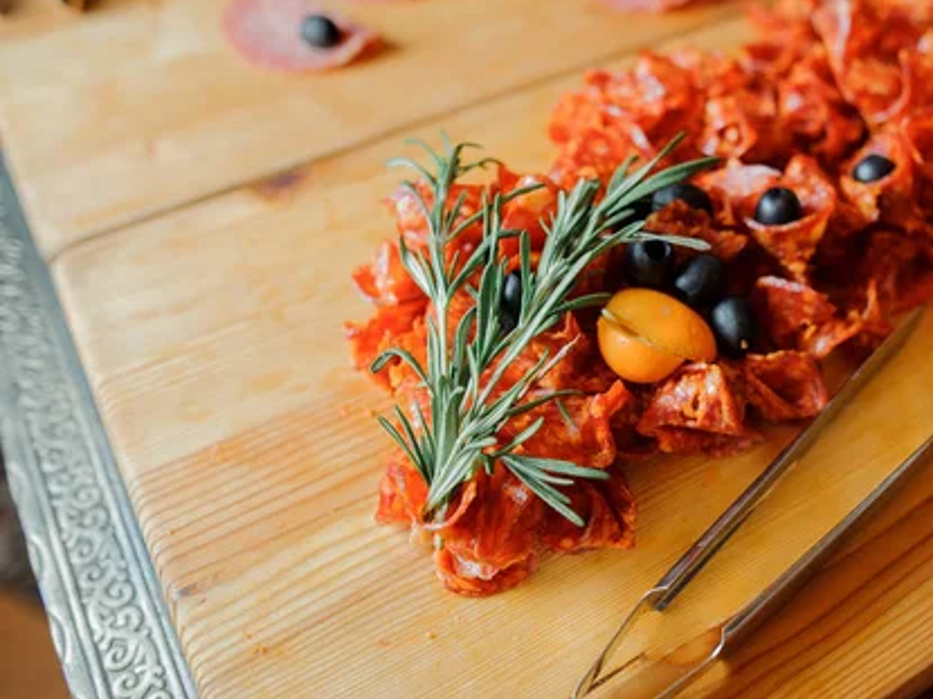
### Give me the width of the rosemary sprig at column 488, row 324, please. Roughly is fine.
6 centimetres

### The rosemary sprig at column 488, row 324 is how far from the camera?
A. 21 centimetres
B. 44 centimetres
B

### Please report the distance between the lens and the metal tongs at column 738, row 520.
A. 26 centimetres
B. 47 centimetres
B

